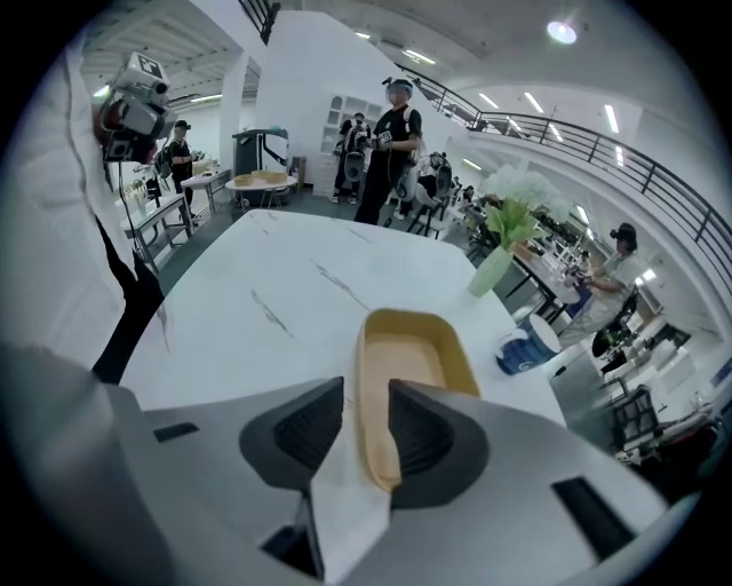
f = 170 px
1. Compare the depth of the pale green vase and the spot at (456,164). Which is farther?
the spot at (456,164)
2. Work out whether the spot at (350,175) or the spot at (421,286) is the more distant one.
the spot at (350,175)
